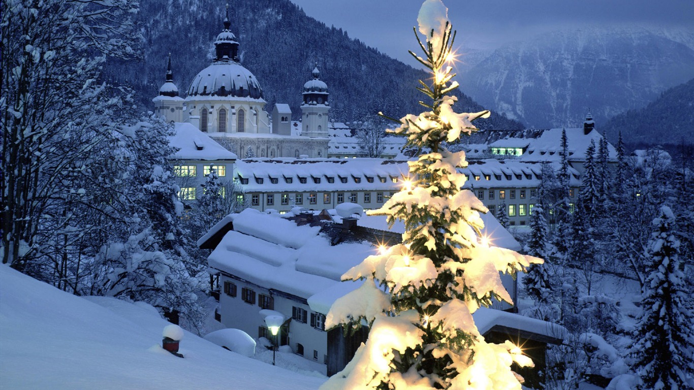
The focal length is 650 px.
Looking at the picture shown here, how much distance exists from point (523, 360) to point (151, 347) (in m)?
8.13

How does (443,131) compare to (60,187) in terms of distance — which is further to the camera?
(60,187)

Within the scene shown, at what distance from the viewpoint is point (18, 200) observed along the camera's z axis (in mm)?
16781

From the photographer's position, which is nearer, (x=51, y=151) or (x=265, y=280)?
(x=51, y=151)

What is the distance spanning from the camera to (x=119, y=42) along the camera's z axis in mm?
17391

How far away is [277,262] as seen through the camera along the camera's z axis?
94.6 ft

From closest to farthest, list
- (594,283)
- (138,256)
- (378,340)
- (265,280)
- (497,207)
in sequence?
(378,340), (138,256), (265,280), (594,283), (497,207)

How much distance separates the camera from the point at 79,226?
1980cm

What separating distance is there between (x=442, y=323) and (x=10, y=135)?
46.3 feet

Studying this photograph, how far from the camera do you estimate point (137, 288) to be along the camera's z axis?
74.5ft

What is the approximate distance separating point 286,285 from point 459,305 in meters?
20.7

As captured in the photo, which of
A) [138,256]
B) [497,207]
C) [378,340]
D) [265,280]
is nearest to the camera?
[378,340]

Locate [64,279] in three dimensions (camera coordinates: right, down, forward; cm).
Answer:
(-792, 237, 1814)

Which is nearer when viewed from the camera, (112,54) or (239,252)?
(112,54)

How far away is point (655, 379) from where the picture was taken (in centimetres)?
2355

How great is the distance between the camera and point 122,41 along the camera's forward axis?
1744cm

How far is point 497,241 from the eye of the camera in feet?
101

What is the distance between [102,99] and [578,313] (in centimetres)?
2772

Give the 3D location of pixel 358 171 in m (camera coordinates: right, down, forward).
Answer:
(1.34, -2.71, 75.94)

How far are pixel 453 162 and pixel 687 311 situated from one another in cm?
2015

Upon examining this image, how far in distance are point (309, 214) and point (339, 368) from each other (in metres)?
12.9

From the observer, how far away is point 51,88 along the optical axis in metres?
17.4

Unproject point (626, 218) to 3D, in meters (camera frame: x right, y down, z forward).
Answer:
(23.17, 1.91, 53.66)
